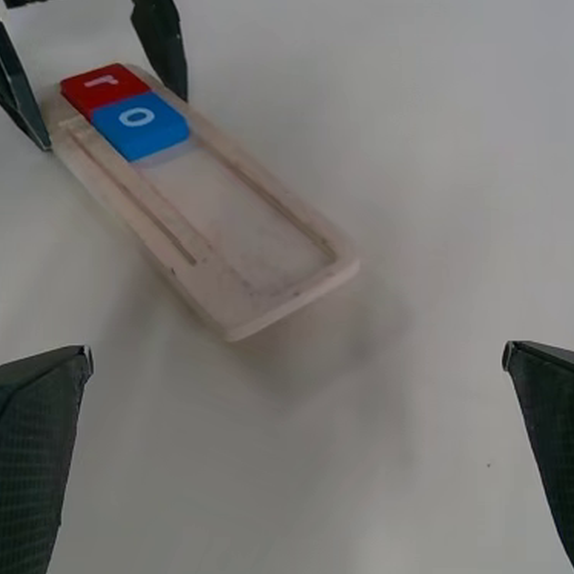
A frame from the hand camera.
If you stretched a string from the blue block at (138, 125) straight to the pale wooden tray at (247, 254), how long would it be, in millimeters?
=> About 88mm
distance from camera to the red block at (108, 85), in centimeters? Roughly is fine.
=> About 28cm
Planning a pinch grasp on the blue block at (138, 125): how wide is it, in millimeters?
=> About 34mm
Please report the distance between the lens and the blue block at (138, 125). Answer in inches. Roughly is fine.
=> About 10in
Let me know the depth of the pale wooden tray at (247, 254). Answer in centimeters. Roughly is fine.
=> About 22cm
